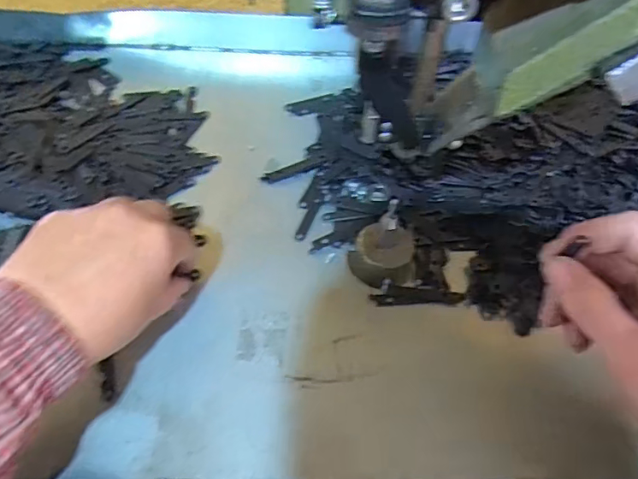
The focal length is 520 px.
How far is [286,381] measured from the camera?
320mm

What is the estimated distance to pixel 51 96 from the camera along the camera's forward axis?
45.0cm

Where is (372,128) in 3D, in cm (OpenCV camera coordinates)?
(2.8, -5.9, 27.5)

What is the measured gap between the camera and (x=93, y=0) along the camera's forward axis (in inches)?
50.59

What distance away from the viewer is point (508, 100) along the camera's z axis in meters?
0.227

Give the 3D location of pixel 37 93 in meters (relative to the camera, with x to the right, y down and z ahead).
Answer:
(-0.243, -0.126, 0.448)

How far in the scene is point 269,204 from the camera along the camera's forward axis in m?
0.405

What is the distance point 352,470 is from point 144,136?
0.303 metres

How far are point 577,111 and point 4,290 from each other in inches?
17.12

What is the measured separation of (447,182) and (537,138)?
0.092m

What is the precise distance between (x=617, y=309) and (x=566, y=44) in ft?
0.411

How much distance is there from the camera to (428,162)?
424 millimetres

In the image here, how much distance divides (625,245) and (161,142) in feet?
1.118

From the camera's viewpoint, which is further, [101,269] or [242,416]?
[242,416]

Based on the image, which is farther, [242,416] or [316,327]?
[316,327]

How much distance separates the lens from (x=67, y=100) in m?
0.453

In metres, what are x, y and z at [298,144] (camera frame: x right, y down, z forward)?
(-0.018, -0.081, 0.442)

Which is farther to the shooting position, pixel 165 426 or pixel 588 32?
pixel 165 426

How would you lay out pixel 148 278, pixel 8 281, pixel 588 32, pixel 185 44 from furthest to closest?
1. pixel 185 44
2. pixel 148 278
3. pixel 8 281
4. pixel 588 32

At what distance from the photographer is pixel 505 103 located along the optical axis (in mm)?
228

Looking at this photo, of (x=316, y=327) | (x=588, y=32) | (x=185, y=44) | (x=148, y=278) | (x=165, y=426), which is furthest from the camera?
(x=185, y=44)

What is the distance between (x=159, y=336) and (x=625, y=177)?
0.364 m

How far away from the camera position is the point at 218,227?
0.388 meters
